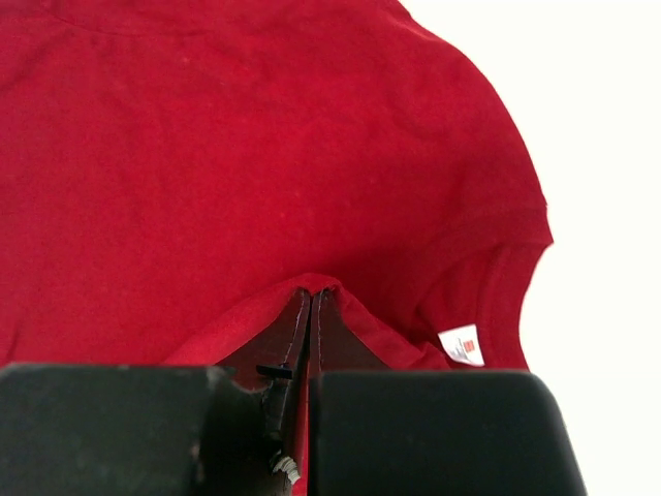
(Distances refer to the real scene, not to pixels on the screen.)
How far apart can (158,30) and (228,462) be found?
0.25 meters

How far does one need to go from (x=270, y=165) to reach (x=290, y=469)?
194mm

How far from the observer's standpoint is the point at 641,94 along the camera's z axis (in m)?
0.21

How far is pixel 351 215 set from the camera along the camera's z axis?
24.2 cm

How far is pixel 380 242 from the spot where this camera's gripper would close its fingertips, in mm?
104

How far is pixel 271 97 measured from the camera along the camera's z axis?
23.0cm

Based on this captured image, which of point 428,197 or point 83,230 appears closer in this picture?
point 428,197

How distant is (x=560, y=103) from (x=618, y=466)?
0.786ft

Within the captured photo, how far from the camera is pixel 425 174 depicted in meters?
0.23

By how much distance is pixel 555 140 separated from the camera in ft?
0.72

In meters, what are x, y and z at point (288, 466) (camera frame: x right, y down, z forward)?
(-0.007, 0.036, 0.069)

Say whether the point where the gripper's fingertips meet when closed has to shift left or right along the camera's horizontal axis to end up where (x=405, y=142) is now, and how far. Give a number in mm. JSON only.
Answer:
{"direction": "right", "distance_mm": 48}

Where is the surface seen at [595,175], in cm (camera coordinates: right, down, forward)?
(14.7, -4.4, 22.2)

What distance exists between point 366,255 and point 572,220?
120 mm

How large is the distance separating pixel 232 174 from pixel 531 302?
0.20 m

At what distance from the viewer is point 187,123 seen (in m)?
0.24

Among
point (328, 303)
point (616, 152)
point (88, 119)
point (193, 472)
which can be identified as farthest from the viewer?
point (88, 119)

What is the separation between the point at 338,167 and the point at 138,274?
152 millimetres

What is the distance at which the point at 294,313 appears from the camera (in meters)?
0.12

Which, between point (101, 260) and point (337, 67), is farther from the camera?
point (101, 260)

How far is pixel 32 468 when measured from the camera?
1.13 inches

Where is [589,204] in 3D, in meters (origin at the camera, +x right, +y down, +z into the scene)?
(0.146, -0.028, 0.226)

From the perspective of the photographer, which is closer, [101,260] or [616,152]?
[616,152]

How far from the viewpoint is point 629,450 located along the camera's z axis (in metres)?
0.26

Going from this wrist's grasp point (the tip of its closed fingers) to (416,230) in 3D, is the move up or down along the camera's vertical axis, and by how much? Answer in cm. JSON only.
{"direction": "up", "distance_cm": 3.0}

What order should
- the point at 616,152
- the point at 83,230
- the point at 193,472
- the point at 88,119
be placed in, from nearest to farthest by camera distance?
the point at 193,472 → the point at 616,152 → the point at 88,119 → the point at 83,230

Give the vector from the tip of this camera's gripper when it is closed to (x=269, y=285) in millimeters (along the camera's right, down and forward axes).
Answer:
(-33, 4, 109)
